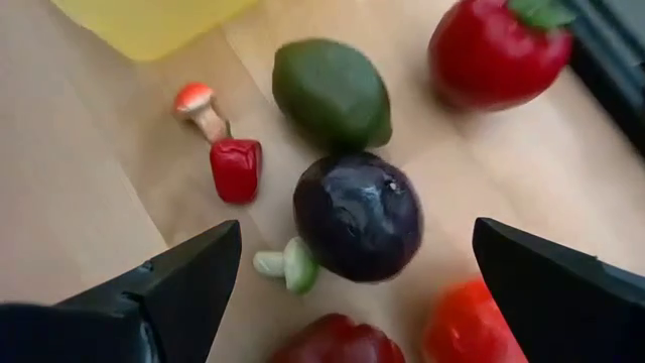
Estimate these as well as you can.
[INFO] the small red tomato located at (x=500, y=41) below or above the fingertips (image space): Above.
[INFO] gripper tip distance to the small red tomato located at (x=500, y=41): 0.134 metres.
